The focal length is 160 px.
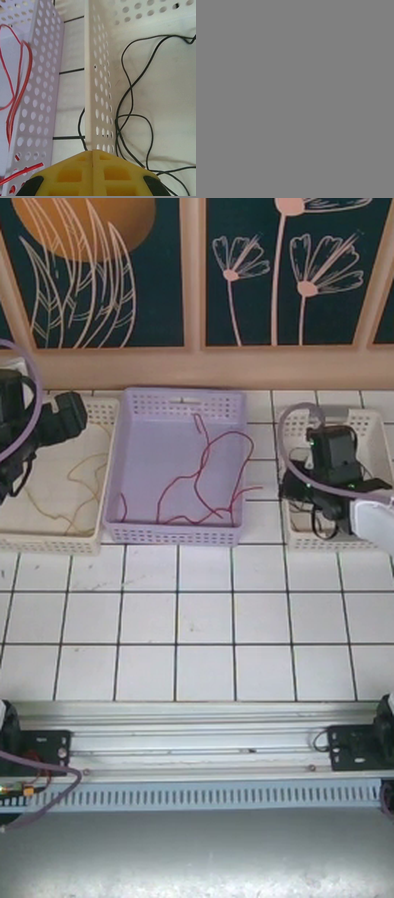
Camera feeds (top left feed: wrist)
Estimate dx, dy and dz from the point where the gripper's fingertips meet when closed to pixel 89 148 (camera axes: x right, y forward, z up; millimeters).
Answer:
(-4, 25, -2)

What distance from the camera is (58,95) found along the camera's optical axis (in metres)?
0.24

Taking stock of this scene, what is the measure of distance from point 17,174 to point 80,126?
10.2 cm

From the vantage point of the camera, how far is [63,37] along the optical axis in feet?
0.89

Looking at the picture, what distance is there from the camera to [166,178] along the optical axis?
17.0 centimetres

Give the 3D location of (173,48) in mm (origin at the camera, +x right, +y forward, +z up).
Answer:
(94, 205, 61)

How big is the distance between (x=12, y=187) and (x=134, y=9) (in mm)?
226

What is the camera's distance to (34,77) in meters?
0.18

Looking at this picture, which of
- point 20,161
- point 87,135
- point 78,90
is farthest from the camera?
point 78,90

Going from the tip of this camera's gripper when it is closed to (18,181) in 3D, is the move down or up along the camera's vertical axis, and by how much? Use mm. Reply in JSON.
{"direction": "down", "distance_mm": 45}

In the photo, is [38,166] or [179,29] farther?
[179,29]

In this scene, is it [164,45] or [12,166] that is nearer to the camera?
[12,166]

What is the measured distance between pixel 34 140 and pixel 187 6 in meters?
0.23

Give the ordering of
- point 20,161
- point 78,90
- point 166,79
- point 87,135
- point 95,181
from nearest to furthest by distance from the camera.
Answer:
point 95,181 < point 87,135 < point 20,161 < point 166,79 < point 78,90

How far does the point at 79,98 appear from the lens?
0.23 metres

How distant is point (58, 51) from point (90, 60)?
4.91 inches

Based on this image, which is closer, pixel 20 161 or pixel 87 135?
pixel 87 135

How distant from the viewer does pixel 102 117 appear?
159 millimetres

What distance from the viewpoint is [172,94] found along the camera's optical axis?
19.1 centimetres

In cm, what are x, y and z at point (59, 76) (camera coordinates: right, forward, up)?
(-5.9, 24.8, 3.3)

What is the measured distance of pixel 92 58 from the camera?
0.485ft

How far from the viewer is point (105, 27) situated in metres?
0.20

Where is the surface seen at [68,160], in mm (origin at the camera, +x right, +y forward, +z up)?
(-14, 76, -30)

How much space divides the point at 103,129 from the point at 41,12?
17.3 centimetres

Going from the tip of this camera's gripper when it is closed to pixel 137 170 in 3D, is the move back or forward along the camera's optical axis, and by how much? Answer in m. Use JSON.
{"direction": "back", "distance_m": 0.025}

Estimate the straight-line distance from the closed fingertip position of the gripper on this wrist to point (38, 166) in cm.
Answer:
6.2

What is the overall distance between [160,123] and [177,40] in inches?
4.21
